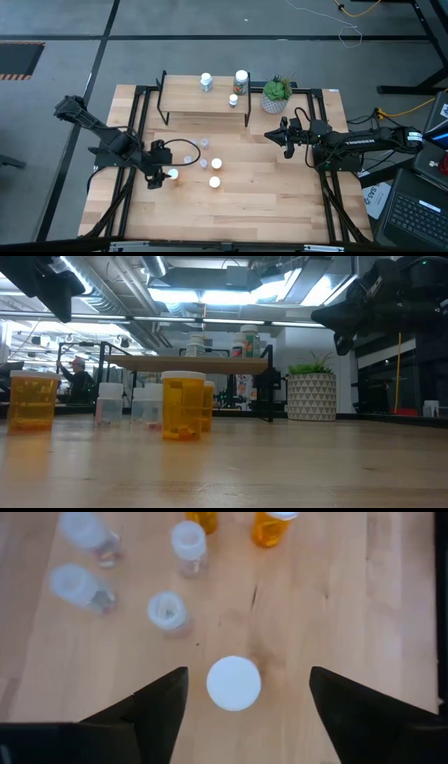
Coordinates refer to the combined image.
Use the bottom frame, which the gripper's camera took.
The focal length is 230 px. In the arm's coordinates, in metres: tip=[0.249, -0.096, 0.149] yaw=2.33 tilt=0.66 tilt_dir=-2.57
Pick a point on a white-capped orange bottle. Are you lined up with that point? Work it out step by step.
White-capped orange bottle: pixel (234, 683)
Spot straight below the gripper: (225, 692)
Error right in the image ≈ 0.008 m
Error up in the image ≈ 0.007 m
Image right, in the arm's axes = (cos(yaw), sin(yaw)) = (cos(2.33), sin(2.33)) = (-0.688, 0.725)
Image up, in the arm's axes = (-sin(yaw), cos(yaw)) = (-0.725, -0.688)
Move = error right × image right + error up × image up = 0.008 × (-0.688, 0.725) + 0.007 × (-0.725, -0.688) = (-0.011, 0.001) m
New position = tip + move = (0.249, -0.096) + (-0.011, 0.001) = (0.238, -0.095) m
Length of the move = √((-0.011)² + 0.001²) = 0.011 m
Lined up (within 0.02 m)? 0.011 < 0.02, so yes
